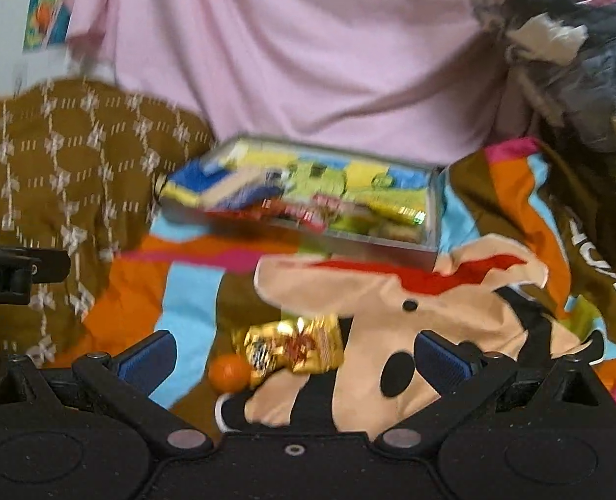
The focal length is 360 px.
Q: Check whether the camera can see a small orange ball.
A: yes
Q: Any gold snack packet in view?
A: yes
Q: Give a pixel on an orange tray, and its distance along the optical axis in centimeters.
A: I can't spot any orange tray.
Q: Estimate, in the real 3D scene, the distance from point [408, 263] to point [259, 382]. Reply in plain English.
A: My estimate is 20.2 centimetres.
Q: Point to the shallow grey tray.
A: [431, 246]
